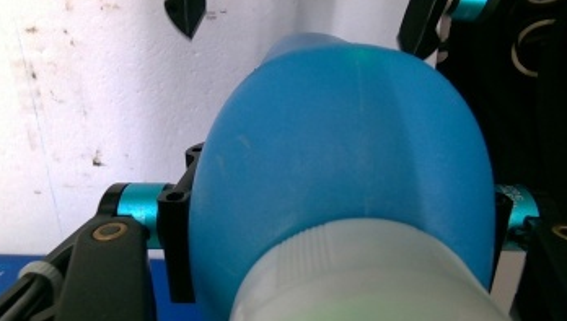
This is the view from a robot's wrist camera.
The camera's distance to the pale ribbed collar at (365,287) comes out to 4.7 cm.
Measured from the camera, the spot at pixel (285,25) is 24.8 cm away.
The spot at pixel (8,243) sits 30.1 cm from the camera.
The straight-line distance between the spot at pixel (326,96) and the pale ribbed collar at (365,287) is 3.8 cm.
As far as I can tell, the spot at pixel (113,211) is 8.6 cm from the camera.
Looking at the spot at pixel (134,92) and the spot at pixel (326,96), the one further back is the spot at pixel (134,92).
